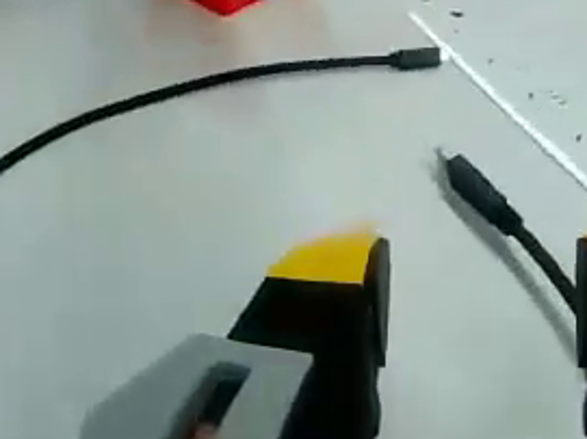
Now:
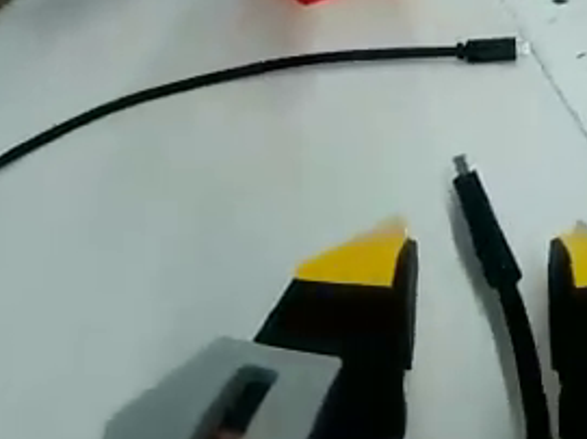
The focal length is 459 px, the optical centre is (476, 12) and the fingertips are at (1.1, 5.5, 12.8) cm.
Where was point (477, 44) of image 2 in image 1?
[407, 53]
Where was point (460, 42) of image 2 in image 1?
[392, 51]
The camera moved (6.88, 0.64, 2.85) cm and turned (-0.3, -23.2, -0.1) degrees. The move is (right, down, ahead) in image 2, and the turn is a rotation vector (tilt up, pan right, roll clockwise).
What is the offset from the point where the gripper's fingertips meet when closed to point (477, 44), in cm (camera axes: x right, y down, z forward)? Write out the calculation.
Match in image 1: (407, 53)
Lens distortion: small
Corrected for the turn = (407, 53) rotated by (0.3, 23.2, 0.1) degrees = (596, 51)
Parallax in x = 596 - 477 = 119 px
Pixels from centre = 596 - 476 = 120 px
Depth = (focal length * move right - pixels from centre * move ahead) / parallax = (459 * 6.88 - 120 * 2.85) / 119 = (3157.92 - 342) / 119 = 2815.92 / 119 = 23.7 cm
Right of the camera = (x - centre x) * depth / focal length = (477 - 476) * 23.7 / 459 = 0.1 cm
Down from the camera = (y - centre y) * depth / focal length = (44 - 12) * 23.7 / 459 = 1.7 cm
Offset = (right, down, depth) - fingertips = (0.1, 1.7, 23.7) - (1.1, 5.5, 12.8) = (-1.0, -3.8, 10.9) cm
Between the fingers? no
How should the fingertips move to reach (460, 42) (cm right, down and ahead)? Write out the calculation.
Match in image 1: (392, 51)
Lens distortion: small
Corrected for the turn = (392, 51) rotated by (0.3, 23.2, 0.1) degrees = (580, 49)
Parallax in x = 580 - 460 = 120 px
Pixels from centre = 580 - 476 = 104 px
Depth = (focal length * move right - pixels from centre * move ahead) / parallax = (459 * 6.88 - 104 * 2.85) / 120 = (3157.92 - 296.4) / 120 = 2861.52 / 120 = 23.8 cm
Right of the camera = (x - centre x) * depth / focal length = (460 - 476) * 23.8 / 459 = -0.8 cm
Down from the camera = (y - centre y) * depth / focal length = (42 - 12) * 23.8 / 459 = 1.6 cm
Offset = (right, down, depth) - fingertips = (-0.8, 1.6, 23.8) - (1.1, 5.5, 12.8) = (-1.9, -3.9, 11.0) cm
Between the fingers? no
